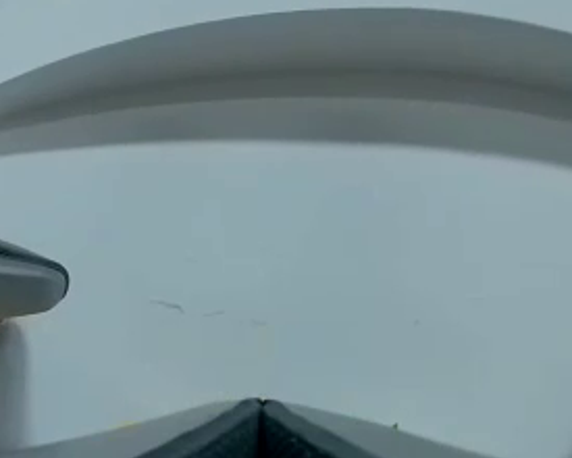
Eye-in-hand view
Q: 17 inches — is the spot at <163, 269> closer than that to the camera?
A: no
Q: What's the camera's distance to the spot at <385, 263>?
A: 19.8 inches
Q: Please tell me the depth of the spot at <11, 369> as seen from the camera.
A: 25.4 inches
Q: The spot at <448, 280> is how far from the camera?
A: 18.8 inches
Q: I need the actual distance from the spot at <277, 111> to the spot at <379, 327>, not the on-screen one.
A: 16.8 inches
